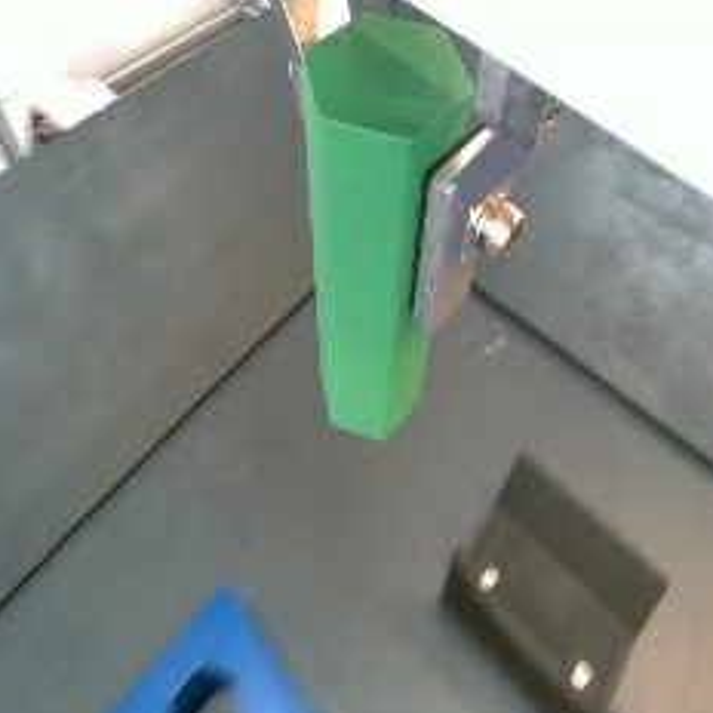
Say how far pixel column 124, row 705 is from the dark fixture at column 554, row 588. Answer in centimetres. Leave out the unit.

30.5

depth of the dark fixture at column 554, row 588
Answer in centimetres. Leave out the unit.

36.8

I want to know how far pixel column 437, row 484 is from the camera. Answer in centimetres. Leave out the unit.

41.8

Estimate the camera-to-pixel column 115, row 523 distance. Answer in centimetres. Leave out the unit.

40.7

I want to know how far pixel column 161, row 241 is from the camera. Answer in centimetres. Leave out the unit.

43.4

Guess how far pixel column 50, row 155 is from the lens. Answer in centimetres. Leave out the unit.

38.7

